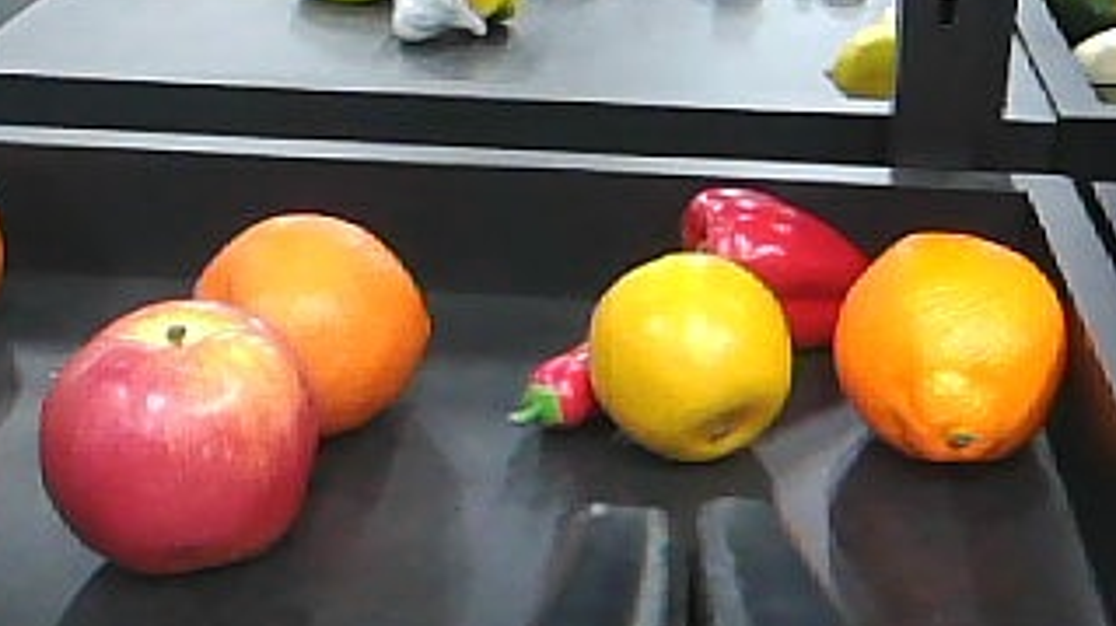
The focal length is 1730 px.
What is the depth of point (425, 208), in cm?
85.3
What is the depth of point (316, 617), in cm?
60.2
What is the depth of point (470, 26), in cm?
126.1
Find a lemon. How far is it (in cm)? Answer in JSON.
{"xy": [690, 354], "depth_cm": 67.4}
